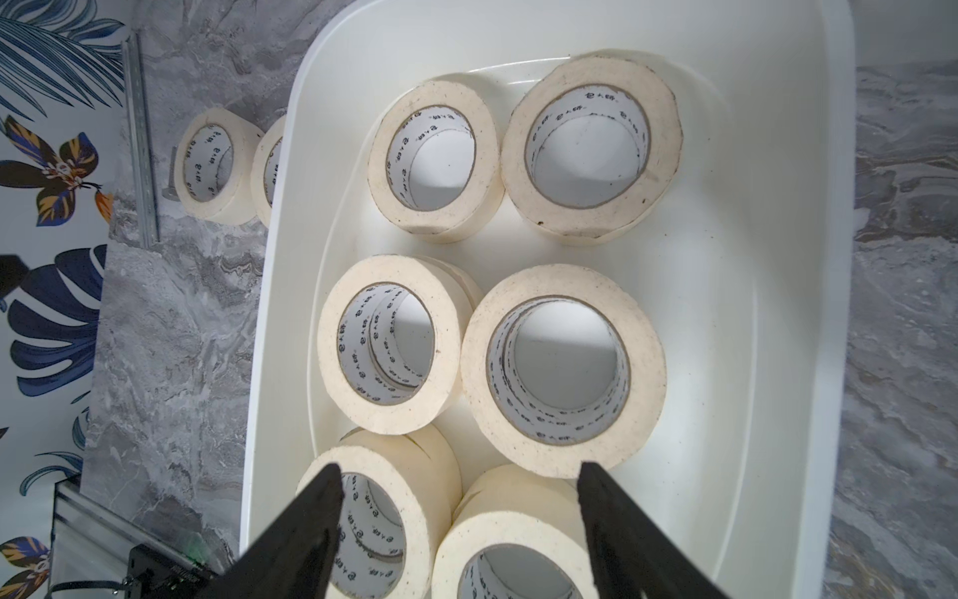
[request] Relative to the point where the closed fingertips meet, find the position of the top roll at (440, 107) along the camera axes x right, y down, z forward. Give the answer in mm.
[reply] (-19, -192, 178)
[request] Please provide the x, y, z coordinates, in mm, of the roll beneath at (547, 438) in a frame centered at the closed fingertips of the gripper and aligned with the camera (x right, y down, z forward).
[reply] (50, 30, 106)
